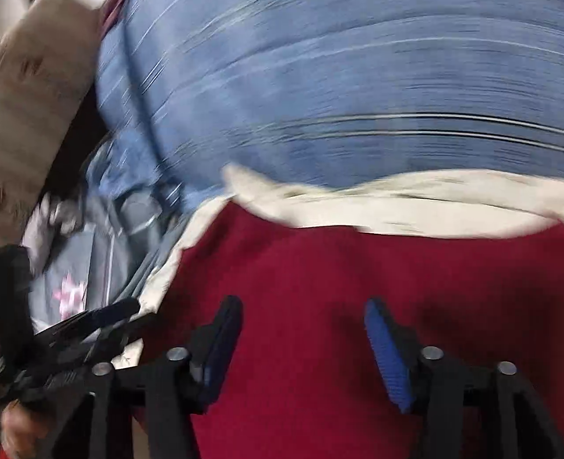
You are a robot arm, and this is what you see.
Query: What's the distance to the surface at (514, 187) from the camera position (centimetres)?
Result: 16.8
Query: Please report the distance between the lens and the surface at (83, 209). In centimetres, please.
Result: 43.5
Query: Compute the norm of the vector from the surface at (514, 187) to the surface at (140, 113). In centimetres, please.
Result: 53.4
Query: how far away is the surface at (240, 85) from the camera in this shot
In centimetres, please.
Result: 28.6
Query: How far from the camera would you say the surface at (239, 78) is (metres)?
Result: 0.281
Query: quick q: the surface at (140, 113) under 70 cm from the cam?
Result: Yes
